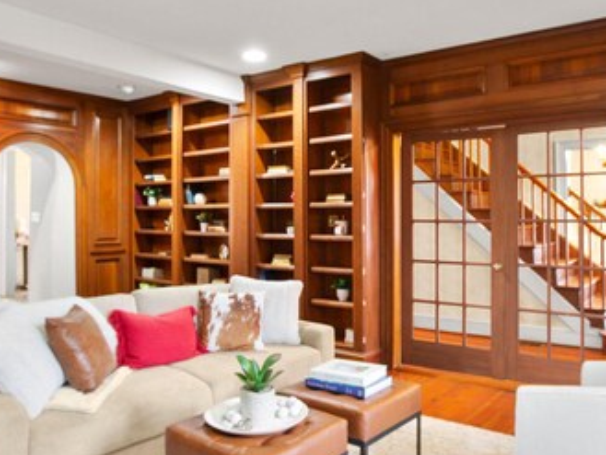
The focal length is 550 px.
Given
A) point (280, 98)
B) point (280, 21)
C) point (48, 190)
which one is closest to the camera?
point (280, 21)

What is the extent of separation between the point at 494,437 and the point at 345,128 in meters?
3.03

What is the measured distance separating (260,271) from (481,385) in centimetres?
230

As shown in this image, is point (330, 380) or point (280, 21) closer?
point (330, 380)

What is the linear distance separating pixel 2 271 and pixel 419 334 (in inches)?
271

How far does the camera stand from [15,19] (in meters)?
3.79

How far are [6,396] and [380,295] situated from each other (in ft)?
10.5

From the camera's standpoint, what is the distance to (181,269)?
6.15m

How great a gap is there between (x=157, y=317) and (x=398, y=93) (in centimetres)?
289

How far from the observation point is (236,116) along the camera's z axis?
5535mm

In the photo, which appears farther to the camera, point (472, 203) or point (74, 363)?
point (472, 203)

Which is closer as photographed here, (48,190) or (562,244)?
(562,244)

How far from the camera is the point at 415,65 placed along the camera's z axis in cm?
473

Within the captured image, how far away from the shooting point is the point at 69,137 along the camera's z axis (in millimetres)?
6276

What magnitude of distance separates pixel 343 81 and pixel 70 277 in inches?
152

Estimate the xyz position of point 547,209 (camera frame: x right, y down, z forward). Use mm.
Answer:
(1931, -141, 4232)

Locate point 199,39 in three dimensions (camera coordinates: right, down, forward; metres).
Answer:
(-0.80, -1.47, 4.38)

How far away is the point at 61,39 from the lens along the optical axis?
4.04 metres

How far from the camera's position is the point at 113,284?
667 centimetres

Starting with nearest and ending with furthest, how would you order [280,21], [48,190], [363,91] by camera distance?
1. [280,21]
2. [363,91]
3. [48,190]

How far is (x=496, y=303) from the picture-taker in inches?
171

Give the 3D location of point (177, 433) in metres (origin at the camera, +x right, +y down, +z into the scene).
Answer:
(-0.49, 0.82, 2.17)

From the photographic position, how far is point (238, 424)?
7.10 feet
